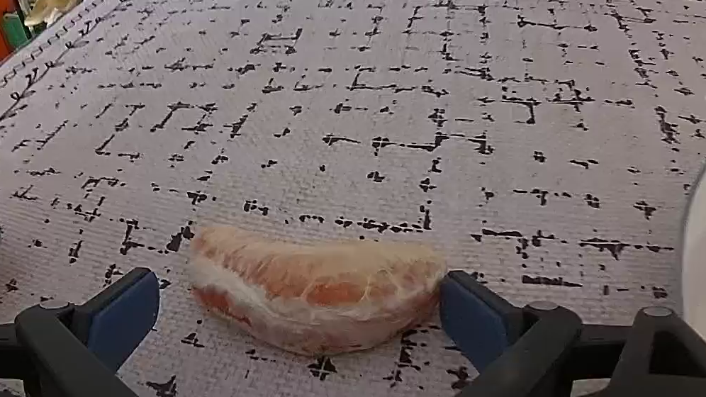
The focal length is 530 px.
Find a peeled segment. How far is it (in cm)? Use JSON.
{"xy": [322, 298], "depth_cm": 14.7}
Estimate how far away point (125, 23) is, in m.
0.372
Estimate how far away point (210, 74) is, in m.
0.289
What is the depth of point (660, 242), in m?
0.156
